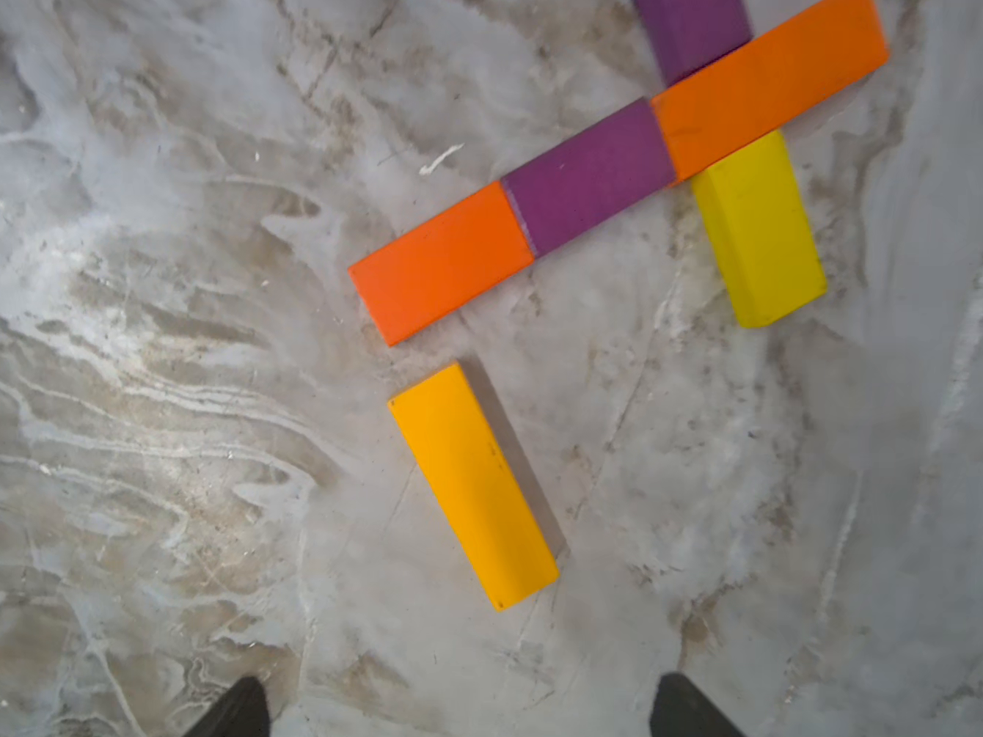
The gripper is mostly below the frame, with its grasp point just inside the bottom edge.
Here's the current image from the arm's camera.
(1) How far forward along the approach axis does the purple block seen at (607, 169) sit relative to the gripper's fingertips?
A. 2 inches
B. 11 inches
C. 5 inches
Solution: C
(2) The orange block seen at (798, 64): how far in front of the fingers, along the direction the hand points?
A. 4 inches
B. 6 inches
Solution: B
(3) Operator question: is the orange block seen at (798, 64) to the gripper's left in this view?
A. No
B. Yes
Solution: A
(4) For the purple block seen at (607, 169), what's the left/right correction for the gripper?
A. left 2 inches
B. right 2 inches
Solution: B
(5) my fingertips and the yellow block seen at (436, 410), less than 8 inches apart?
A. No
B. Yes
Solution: B
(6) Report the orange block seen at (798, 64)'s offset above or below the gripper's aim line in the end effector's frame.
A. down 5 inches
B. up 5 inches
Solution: B
